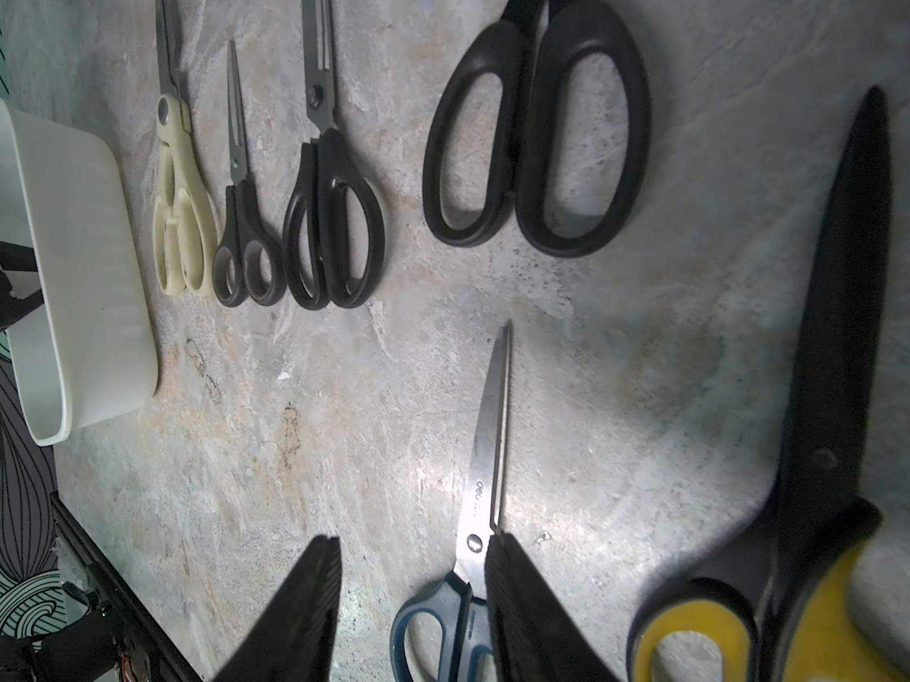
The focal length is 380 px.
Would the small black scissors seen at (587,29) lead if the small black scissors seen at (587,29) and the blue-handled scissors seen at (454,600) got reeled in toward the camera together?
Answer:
Yes
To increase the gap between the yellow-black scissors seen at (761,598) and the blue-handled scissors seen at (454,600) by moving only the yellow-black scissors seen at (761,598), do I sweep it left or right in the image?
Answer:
Right
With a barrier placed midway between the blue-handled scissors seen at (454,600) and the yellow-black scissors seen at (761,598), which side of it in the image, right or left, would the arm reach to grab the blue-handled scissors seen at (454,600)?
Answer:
Left
